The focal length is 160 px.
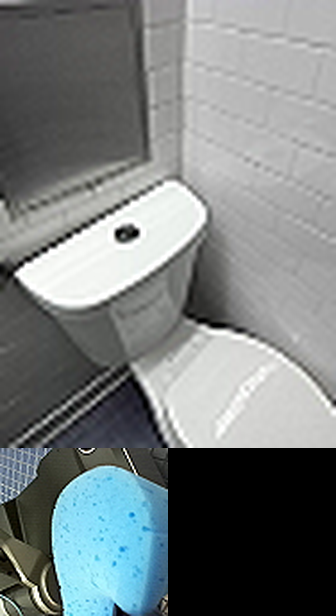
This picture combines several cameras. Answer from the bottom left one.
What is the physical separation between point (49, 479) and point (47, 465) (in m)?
0.035

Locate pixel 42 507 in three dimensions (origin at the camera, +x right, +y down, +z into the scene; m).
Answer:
(-0.125, -0.073, 0.489)

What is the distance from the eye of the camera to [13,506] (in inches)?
22.30

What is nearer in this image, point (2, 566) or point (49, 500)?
point (2, 566)

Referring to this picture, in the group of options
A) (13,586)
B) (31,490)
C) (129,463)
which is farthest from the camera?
(31,490)

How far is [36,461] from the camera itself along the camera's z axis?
0.794 m

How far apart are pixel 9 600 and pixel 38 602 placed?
9.2 cm

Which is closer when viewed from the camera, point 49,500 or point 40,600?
point 40,600

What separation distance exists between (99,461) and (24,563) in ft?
0.842

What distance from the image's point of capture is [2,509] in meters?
0.554

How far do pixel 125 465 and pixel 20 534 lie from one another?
411mm

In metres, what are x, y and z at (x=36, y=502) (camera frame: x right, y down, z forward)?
(-0.145, -0.092, 0.506)

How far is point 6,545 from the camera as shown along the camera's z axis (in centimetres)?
33.4

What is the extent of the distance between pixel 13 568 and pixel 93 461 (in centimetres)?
27.5

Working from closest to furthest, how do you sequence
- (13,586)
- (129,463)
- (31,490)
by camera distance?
(129,463) → (13,586) → (31,490)

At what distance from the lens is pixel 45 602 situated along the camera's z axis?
32.9 cm

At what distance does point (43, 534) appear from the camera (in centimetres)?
48.5

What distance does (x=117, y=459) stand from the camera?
0.288 meters

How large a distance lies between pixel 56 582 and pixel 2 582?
0.381 feet

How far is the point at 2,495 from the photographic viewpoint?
39.89 inches

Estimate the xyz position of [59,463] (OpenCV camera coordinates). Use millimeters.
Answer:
(-55, -161, 374)

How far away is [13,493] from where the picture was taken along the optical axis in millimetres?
953

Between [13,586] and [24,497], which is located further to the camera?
[24,497]
